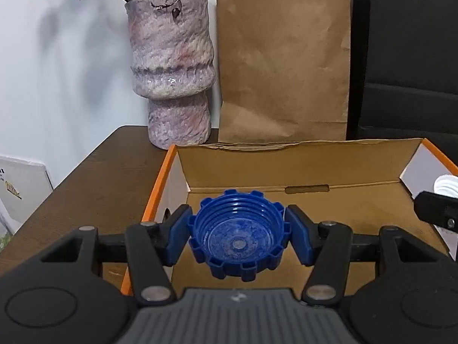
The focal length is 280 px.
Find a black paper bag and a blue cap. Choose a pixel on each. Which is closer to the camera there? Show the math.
Black paper bag: at (429, 22), depth ≈ 29.9 cm
Blue cap: at (240, 233), depth ≈ 14.3 cm
Depths: 14.3 < 29.9
Closer: blue cap
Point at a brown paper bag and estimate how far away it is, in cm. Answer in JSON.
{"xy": [284, 31], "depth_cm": 38.8}
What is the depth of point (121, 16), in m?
0.473
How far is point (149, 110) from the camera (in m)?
0.441
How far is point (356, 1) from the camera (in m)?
0.361
